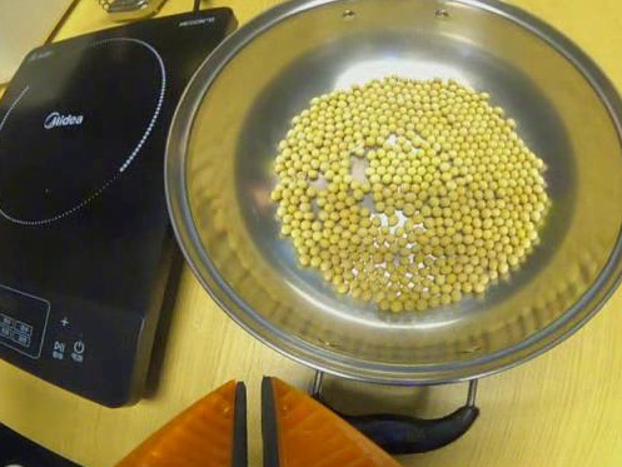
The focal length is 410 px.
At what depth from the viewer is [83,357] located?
22.4 centimetres

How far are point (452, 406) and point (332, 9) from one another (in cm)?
30.4

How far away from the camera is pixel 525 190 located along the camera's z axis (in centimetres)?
23.0

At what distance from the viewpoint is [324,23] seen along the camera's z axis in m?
0.24

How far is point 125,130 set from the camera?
270mm

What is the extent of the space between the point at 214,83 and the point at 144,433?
0.936 ft

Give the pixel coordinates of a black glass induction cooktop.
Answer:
(74, 195)

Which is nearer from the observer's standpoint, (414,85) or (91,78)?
(414,85)

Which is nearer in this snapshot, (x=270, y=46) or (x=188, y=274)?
(x=270, y=46)

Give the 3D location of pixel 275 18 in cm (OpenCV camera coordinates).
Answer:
(-1.8, -16.1, 23.1)

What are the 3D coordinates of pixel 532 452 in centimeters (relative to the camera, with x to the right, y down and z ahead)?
(15.6, 16.3, 20.0)

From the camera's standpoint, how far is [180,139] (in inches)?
8.49

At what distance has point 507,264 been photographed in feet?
0.72

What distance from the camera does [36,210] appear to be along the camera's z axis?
264 mm

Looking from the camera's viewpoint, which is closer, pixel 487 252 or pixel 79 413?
pixel 487 252

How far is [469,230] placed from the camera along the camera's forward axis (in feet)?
0.76

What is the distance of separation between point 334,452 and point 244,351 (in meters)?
0.17

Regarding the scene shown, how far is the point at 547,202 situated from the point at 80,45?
43.8 cm
